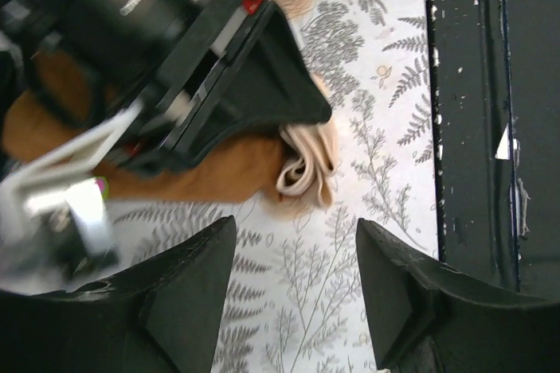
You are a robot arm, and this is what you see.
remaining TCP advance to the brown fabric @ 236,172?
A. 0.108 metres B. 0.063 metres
B. 0.063 metres
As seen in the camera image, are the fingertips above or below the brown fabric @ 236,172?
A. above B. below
B. below
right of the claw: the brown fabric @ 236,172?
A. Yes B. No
B. No
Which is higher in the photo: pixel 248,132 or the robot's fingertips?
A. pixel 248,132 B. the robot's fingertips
A. pixel 248,132
